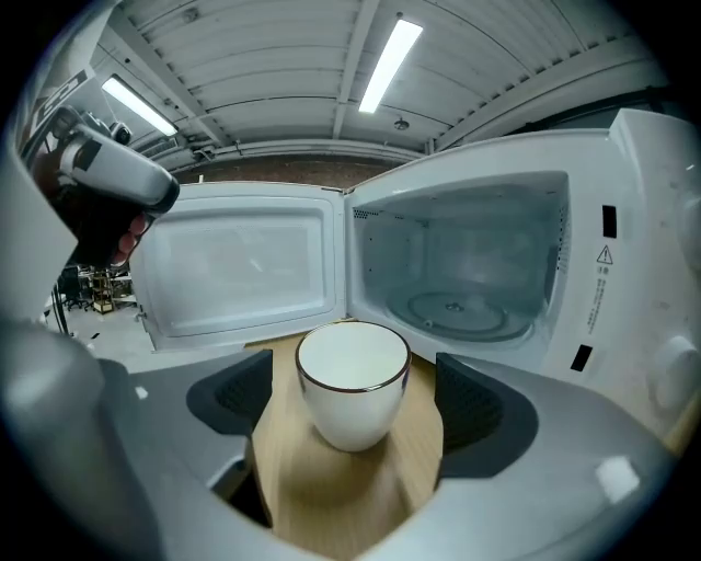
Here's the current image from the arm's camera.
The z-distance from the camera to the surface at 466,148 is 113 mm.
Relative to the camera, the surface at 267,262 sits at a depth of 238 mm.
Given the surface at 394,156 and the surface at 461,218, the farther one from the lens is the surface at 394,156.
In camera coordinates, the surface at 404,183 has a depth of 181 mm.
Comparing how far the surface at 356,140 and the surface at 475,238 are from the camera, the farther is the surface at 356,140.
The distance from the surface at 267,262 to the surface at 404,183 is 221 mm.
